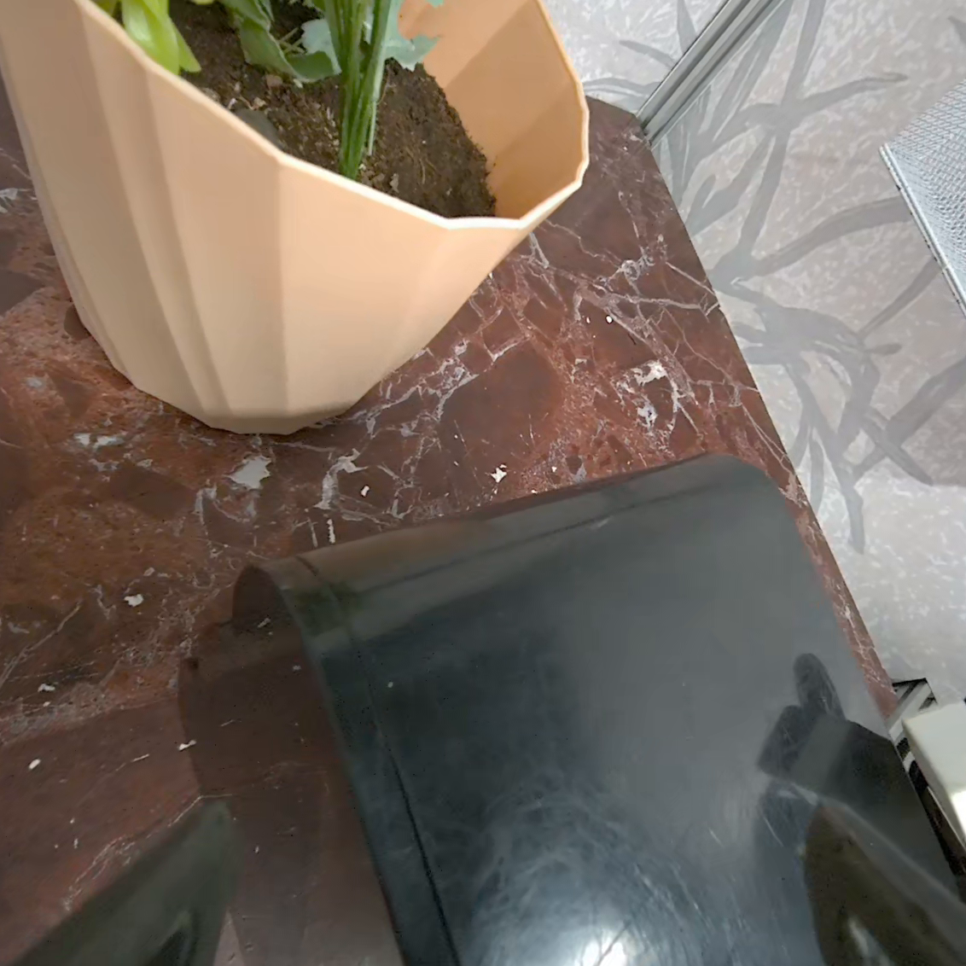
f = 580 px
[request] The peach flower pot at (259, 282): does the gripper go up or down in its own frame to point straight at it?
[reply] Up
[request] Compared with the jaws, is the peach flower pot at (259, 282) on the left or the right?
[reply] Left
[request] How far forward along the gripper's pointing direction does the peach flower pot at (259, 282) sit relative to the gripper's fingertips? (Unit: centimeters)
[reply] 12.8 centimeters
